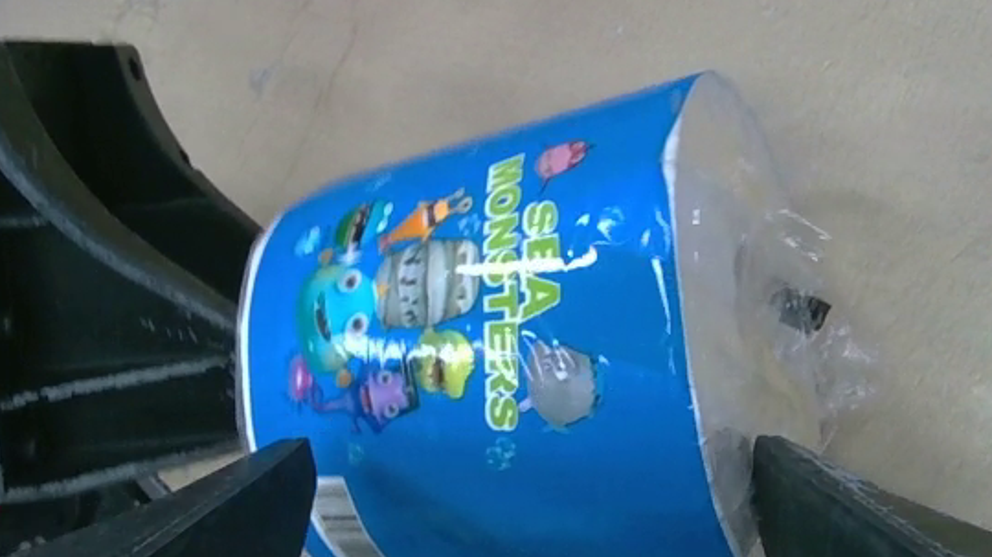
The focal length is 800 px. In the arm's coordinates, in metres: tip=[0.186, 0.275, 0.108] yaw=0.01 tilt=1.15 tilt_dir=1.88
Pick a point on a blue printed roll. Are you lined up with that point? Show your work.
Blue printed roll: at (467, 333)
Where the gripper would land, going straight down: (525, 447)
Gap right in the picture ≈ -0.004 m
Gap up in the picture ≈ 0.020 m
Picture right, in the arm's axes = (cos(yaw), sin(yaw)) = (cos(0.01), sin(0.01)) = (1.000, 0.010)
Picture up, in the arm's axes = (-sin(yaw), cos(yaw)) = (-0.010, 1.000)
Move = gap right * picture right + gap up * picture up = -0.004 * (1.000, 0.010) + 0.020 * (-0.010, 1.000) = (-0.004, 0.020) m
Goal = tip + move = (0.186, 0.275) + (-0.004, 0.020) = (0.182, 0.295) m
Distance to move = sqrt((-0.004)^2 + 0.020^2) = 0.02040 m
Lined up (within 0.02 m)? 0.02040 >= 0.02, so no
